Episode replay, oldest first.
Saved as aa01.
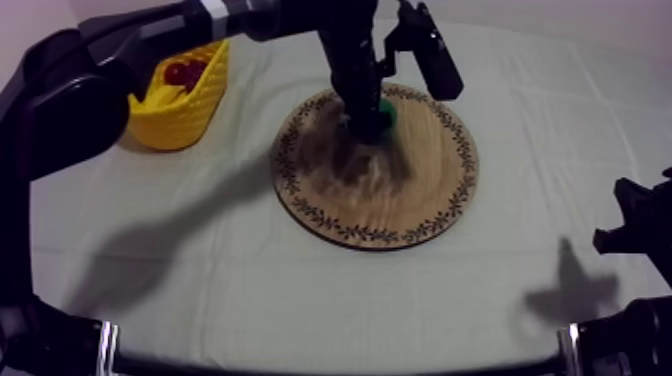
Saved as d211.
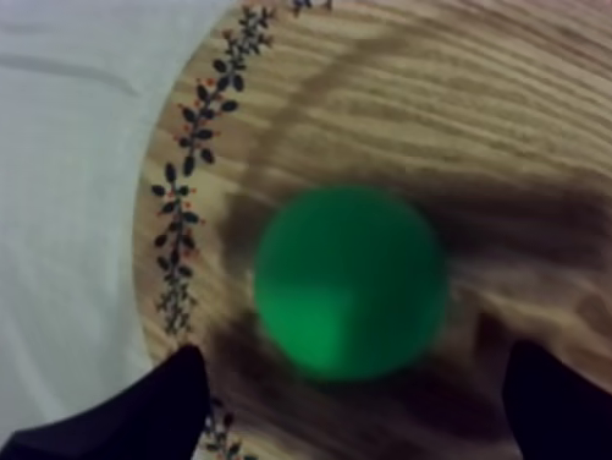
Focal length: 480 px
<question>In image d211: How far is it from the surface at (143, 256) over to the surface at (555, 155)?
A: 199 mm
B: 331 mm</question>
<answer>A</answer>
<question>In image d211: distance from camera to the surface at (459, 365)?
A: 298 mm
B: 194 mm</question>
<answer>B</answer>
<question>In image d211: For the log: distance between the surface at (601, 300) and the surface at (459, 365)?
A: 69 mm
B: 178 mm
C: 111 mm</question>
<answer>A</answer>
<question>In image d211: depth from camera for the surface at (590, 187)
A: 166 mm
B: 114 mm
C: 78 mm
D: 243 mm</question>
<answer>A</answer>
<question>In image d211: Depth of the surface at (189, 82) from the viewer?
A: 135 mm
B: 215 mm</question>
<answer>B</answer>
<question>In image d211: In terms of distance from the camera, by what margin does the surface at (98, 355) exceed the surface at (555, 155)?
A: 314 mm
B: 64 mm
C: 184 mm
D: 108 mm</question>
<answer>D</answer>
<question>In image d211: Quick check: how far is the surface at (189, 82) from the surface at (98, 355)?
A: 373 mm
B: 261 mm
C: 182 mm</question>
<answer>C</answer>
